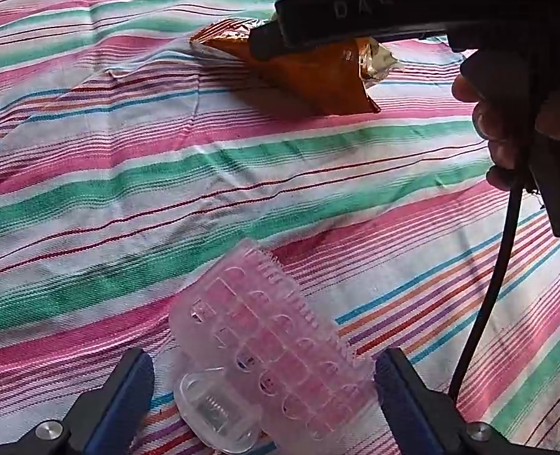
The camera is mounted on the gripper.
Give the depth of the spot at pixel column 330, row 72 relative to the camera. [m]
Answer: around 0.203 m
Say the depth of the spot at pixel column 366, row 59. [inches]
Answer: around 8.0 in
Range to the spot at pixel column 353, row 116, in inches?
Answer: around 9.2 in
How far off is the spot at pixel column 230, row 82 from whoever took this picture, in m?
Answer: around 0.216 m
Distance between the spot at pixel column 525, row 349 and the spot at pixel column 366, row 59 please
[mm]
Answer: around 184 mm
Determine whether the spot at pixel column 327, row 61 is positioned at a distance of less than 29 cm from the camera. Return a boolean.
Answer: true
